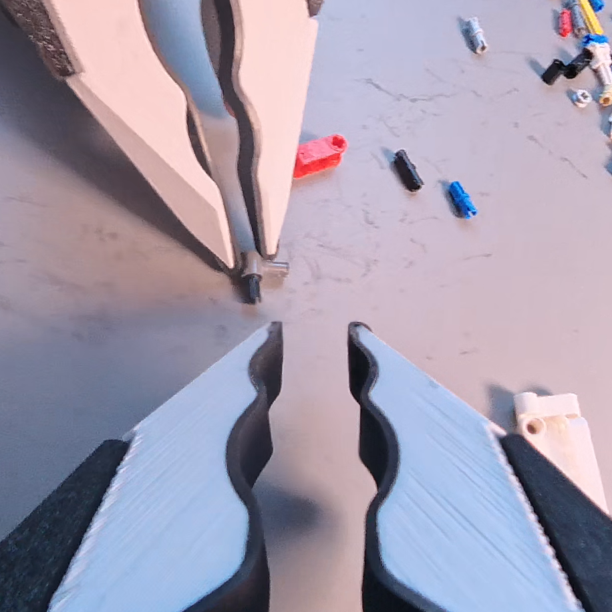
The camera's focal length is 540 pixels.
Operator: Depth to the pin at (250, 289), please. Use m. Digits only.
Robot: 0.172
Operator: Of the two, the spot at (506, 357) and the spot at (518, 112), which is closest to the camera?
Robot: spot at (506, 357)
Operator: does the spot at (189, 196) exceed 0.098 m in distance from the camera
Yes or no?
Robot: Yes
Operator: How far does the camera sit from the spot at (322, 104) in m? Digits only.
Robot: 0.221
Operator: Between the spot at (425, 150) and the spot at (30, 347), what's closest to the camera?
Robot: spot at (30, 347)
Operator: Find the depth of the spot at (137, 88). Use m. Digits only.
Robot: 0.142
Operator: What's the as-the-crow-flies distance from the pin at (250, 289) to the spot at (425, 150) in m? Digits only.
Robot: 0.102
